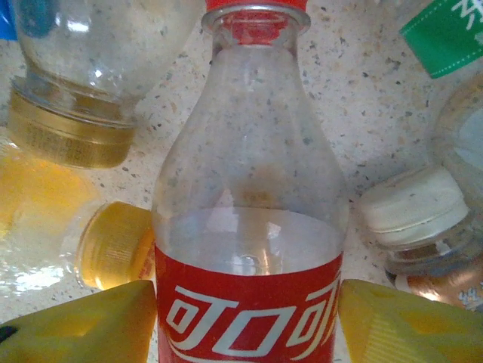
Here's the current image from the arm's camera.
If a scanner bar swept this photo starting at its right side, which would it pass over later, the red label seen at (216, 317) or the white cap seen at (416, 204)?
The red label.

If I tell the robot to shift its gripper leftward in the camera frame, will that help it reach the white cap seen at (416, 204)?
No.

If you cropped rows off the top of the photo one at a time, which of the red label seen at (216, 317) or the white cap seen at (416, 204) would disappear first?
The white cap.

